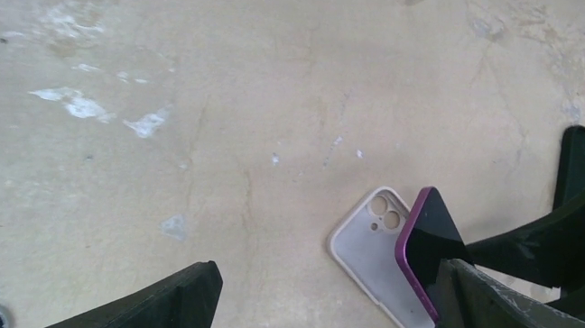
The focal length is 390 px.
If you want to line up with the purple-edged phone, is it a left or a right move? Right
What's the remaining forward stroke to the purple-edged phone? Approximately 7.9 centimetres
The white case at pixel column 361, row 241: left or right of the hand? Right
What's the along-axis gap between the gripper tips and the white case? Approximately 11.3 centimetres
